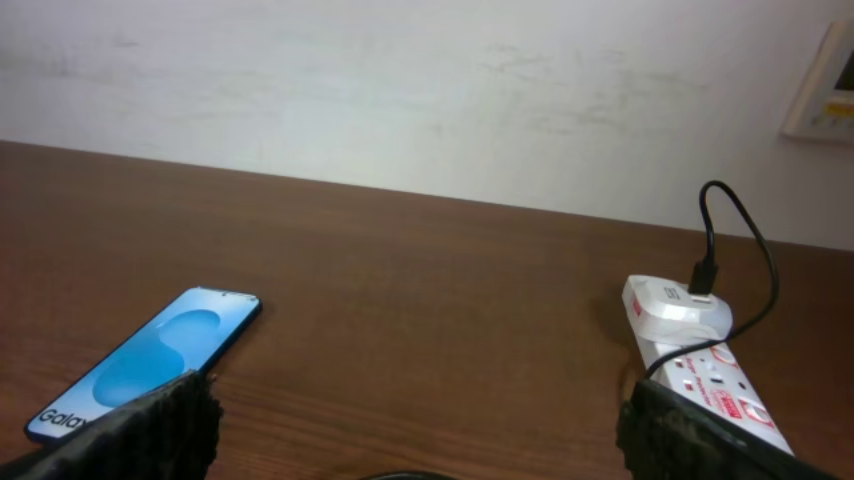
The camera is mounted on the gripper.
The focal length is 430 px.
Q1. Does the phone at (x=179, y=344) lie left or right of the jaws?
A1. Left!

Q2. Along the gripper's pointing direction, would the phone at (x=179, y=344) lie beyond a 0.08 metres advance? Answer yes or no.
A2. yes

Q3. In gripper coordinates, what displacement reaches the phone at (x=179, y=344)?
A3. Left: 0.188 metres, then down: 0.139 metres, then forward: 0.193 metres

